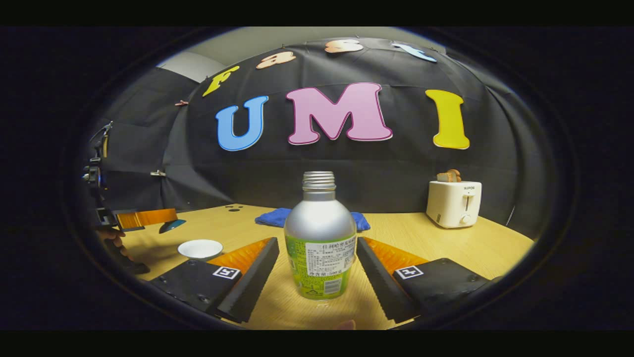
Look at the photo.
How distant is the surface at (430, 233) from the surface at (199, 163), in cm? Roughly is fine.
100 centimeters.

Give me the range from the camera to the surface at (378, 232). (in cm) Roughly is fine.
37 centimeters.

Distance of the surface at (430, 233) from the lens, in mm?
302 millimeters.

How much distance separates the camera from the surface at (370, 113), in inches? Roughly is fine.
17 inches.

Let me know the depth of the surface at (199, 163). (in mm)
642 millimeters.

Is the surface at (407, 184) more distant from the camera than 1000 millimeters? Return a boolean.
False

